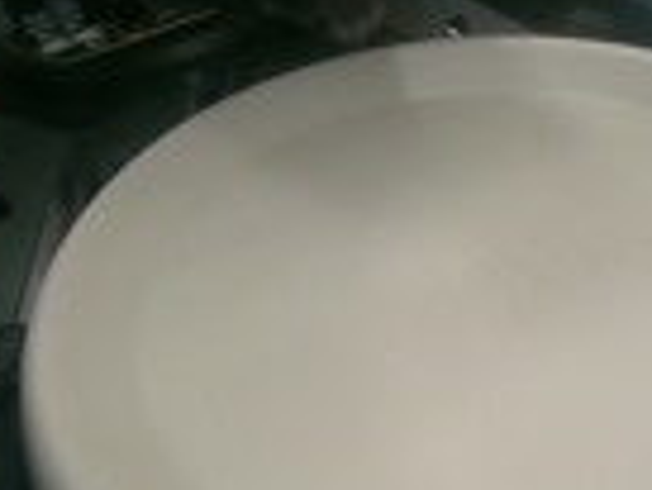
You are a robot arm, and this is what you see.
So which is further, the point at column 635, row 121 or the point at column 226, row 397? Reply in plain English.
Of the point at column 635, row 121 and the point at column 226, row 397, the more remote from the camera is the point at column 635, row 121.
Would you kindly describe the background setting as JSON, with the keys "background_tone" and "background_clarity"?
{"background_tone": "dark grey-green", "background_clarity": "blurry"}
between the point at column 287, row 264 and the point at column 45, row 411 which is further from camera
Reply in plain English.
Of the pair the point at column 287, row 264 and the point at column 45, row 411, the one farther out is the point at column 287, row 264.
Identify the one closer to the camera: the point at column 173, row 26 or the point at column 302, row 378. Reply in plain English.
The point at column 173, row 26 and the point at column 302, row 378 differ in depth, and the closer of them is the point at column 302, row 378.
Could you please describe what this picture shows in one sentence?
A blurry close-up shows a large, round, off-white object resembling a plate, with a dark, cluttered background behind it.
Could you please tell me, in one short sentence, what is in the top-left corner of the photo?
It is a dark, tray-like object with some pale, indistinct items in it.
The point @ column 516, row 387 is how far from the camera? Reply in plain English.
Measured from the camera, the point @ column 516, row 387 is 8.7 centimeters away.
